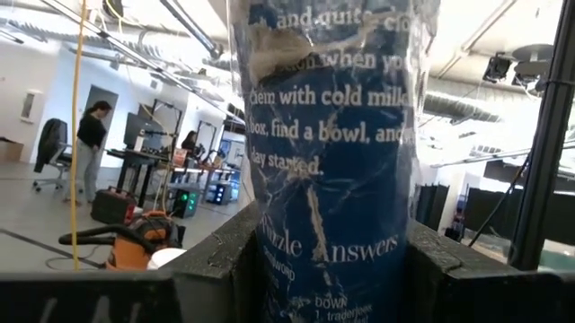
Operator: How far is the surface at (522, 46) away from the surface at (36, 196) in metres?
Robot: about 6.46 m
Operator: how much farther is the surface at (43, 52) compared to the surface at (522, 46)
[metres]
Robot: about 1.64 m
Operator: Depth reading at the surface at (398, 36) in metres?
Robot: about 0.06 m
